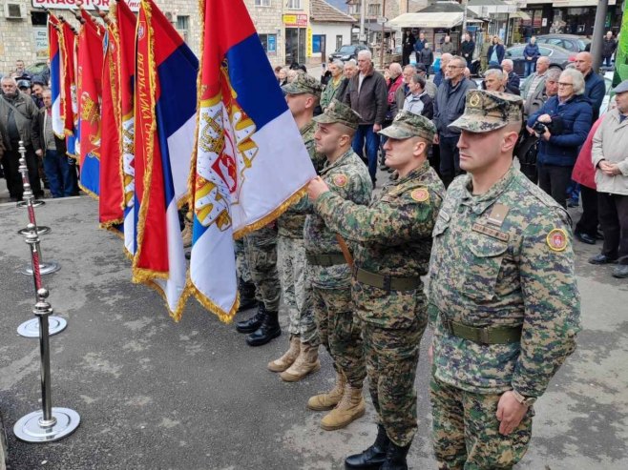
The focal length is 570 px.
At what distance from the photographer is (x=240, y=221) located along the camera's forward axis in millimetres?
3172

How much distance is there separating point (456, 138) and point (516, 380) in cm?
600

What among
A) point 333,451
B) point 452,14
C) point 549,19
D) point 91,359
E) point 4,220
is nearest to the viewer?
point 333,451

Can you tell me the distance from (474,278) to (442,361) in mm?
419

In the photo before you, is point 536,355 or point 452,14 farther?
point 452,14

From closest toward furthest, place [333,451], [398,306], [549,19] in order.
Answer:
[398,306], [333,451], [549,19]

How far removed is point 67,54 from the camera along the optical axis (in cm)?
705

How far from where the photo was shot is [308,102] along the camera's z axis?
401 centimetres

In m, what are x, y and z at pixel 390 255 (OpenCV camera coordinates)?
(0.38, 0.10, 2.85)

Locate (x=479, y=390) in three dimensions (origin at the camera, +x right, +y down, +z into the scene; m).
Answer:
(0.66, 0.62, 2.27)

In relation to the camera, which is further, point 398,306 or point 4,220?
point 4,220

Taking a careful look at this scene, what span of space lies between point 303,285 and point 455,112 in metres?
4.56

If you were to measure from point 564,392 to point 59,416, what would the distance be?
338 cm

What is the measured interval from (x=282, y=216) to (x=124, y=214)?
1129 mm

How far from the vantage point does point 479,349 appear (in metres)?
2.28

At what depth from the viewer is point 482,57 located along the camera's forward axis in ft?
70.8

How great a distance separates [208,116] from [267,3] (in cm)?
3651

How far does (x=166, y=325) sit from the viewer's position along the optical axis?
507cm

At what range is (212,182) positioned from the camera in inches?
122

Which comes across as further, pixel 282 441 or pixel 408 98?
pixel 408 98

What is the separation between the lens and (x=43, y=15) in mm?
25859

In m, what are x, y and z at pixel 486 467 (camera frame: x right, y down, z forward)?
(0.70, 0.94, 2.31)

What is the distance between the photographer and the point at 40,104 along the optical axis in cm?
999
